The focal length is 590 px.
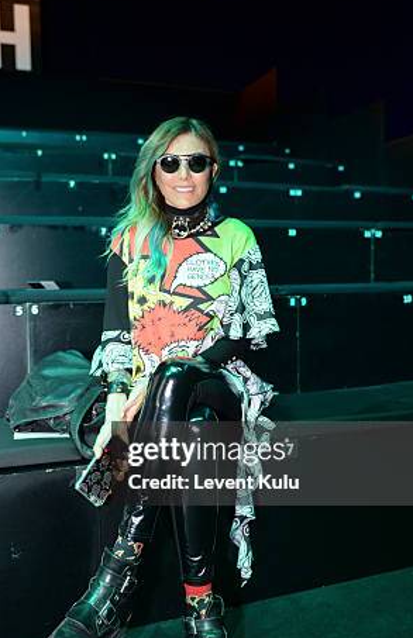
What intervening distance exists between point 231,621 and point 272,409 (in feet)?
1.91

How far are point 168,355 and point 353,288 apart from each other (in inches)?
39.9

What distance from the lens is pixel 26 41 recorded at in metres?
5.35

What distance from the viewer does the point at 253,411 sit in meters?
1.38

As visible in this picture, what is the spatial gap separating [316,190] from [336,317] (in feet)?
4.33

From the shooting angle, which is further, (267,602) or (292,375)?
(292,375)

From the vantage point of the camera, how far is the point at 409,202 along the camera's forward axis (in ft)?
11.2

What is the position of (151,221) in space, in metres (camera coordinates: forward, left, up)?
(1.50, 0.14, 0.25)

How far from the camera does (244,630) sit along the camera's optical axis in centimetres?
147

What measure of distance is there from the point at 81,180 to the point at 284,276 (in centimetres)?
116

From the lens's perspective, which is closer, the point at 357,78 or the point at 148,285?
the point at 148,285

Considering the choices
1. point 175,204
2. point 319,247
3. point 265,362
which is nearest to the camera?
point 175,204

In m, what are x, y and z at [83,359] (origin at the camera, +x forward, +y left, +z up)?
(1.61, 0.34, -0.11)

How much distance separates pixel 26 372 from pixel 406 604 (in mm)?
1238

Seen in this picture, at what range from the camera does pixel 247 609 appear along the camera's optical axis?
1.57 metres

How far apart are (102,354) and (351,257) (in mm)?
1570

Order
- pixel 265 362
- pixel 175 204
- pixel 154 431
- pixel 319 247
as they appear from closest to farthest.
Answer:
pixel 154 431 → pixel 175 204 → pixel 265 362 → pixel 319 247

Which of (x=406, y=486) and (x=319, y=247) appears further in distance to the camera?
(x=319, y=247)

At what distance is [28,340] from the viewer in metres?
1.74

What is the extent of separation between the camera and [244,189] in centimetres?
317

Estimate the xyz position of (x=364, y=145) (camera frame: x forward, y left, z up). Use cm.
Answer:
(426, -112, 124)

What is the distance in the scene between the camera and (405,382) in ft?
7.37

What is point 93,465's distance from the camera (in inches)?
52.6
